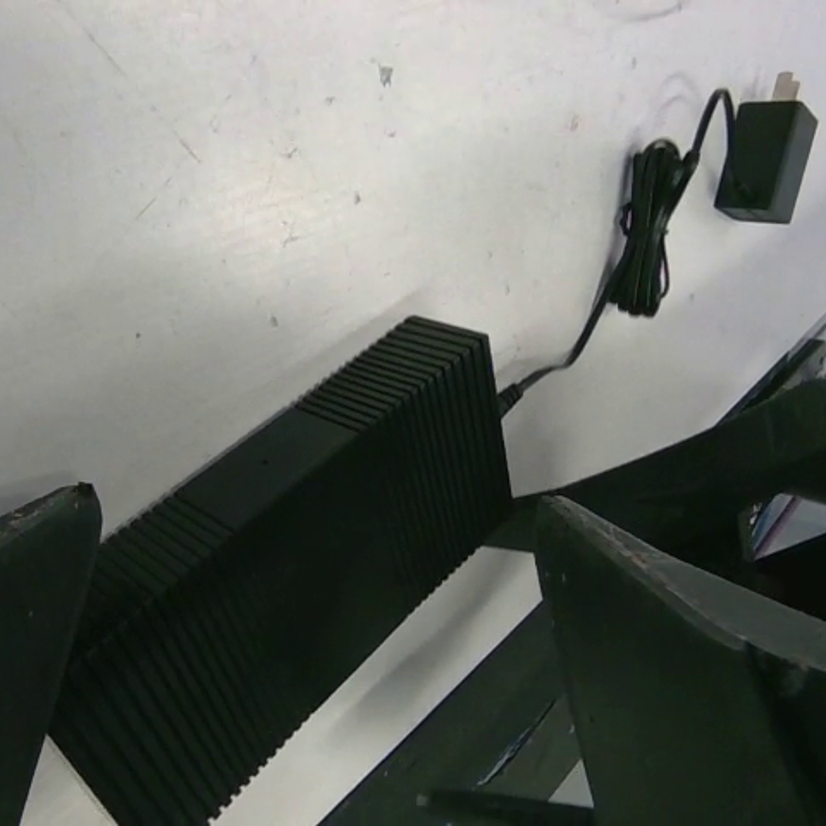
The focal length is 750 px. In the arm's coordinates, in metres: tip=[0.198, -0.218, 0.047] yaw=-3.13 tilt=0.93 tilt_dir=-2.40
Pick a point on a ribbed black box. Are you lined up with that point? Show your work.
Ribbed black box: at (264, 577)
Going straight down, the gripper lands at: (229, 469)
Error right in the image: about 0.000 m
Error up in the image: about -0.022 m
Image right, in the arm's axes = (cos(yaw), sin(yaw)) = (cos(-3.13), sin(-3.13)) = (-1.000, -0.012)
Image up, in the arm's axes = (-sin(yaw), cos(yaw)) = (0.012, -1.000)
Move = error right * image right + error up * image up = 0.000 * (-1.000, -0.012) + (-0.022) * (0.012, -1.000) = (0.000, 0.022) m
Goal = tip + move = (0.198, -0.218) + (0.000, 0.022) = (0.198, -0.196) m
Length of the move = sqrt(0.000^2 + 0.022^2) = 0.022 m
Lined up (within 0.02 m)? 0.022 >= 0.02, so no
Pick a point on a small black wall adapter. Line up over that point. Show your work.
Small black wall adapter: at (775, 124)
Going straight down, the gripper lands at: (229, 469)
Error right in the image: about 0.300 m
Error up in the image: about 0.086 m
Image right, in the arm's axes = (cos(yaw), sin(yaw)) = (cos(-3.13), sin(-3.13)) = (-1.000, -0.012)
Image up, in the arm's axes = (-sin(yaw), cos(yaw)) = (0.012, -1.000)
Move = error right * image right + error up * image up = 0.300 * (-1.000, -0.012) + 0.086 * (0.012, -1.000) = (-0.299, -0.090) m
Goal = tip + move = (0.198, -0.218) + (-0.299, -0.090) = (-0.101, -0.308) m
Length of the move = sqrt((-0.299)^2 + (-0.090)^2) = 0.312 m
Already lined up (within 0.02 m)? 0.312 >= 0.02, so no
